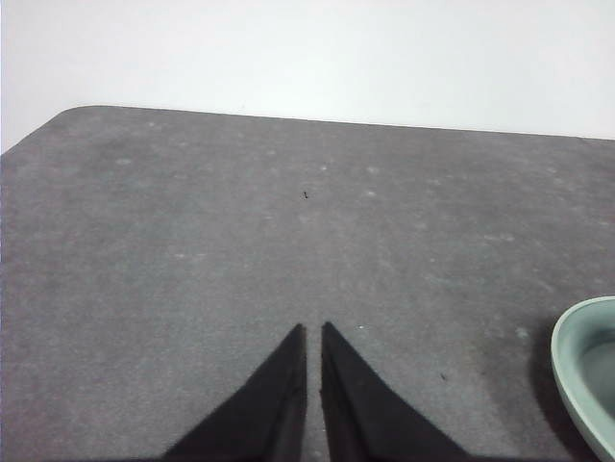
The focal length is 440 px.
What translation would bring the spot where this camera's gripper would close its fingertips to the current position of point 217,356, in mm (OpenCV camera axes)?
(-63, 50, 155)

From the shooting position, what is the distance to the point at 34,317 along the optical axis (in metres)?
0.29

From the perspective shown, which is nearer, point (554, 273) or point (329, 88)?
point (554, 273)

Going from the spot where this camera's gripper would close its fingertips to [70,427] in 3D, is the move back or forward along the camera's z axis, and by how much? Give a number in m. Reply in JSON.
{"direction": "forward", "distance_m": 0.106}

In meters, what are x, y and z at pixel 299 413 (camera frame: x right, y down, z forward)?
(-0.004, 0.043, 0.103)

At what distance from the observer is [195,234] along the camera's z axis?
397mm

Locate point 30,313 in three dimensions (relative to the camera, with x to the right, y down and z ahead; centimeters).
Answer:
(-19.2, 5.5, 29.6)

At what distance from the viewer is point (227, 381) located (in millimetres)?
263

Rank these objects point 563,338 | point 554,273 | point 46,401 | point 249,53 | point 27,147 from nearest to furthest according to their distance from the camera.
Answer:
point 46,401 < point 563,338 < point 554,273 < point 27,147 < point 249,53

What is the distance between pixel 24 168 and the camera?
47.6 cm

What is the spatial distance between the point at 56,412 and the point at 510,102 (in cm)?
76.0

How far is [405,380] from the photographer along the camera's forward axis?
27.5cm

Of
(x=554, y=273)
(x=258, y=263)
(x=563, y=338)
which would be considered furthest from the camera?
(x=554, y=273)

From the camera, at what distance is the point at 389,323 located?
12.54 inches

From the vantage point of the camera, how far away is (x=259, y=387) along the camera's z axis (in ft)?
0.29

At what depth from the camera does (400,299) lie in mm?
343

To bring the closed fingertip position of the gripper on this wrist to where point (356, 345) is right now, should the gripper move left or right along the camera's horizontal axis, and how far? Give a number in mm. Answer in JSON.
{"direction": "right", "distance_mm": 28}

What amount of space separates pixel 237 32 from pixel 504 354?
1.872 ft

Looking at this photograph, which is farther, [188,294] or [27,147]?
[27,147]

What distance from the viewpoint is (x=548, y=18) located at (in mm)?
674

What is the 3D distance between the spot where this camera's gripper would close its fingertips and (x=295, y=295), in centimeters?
21.6

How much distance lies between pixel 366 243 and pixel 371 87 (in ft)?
1.27

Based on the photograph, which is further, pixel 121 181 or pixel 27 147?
pixel 27 147

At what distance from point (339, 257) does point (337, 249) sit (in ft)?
0.04

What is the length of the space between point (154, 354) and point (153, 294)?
0.06 metres

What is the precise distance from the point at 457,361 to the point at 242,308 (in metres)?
0.15

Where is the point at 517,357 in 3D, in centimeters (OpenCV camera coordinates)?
(13.9, 8.7, 30.2)
